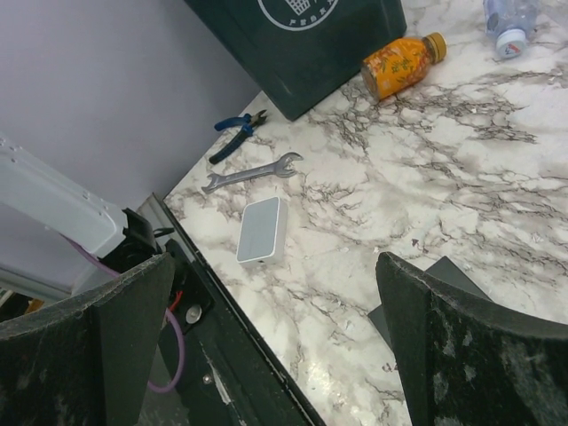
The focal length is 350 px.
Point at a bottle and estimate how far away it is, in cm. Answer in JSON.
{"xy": [401, 64], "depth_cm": 49.5}
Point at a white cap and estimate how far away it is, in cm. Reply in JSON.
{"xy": [511, 42], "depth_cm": 43.0}
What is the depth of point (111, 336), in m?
0.098
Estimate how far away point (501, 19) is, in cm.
44.0
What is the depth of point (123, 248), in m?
0.472
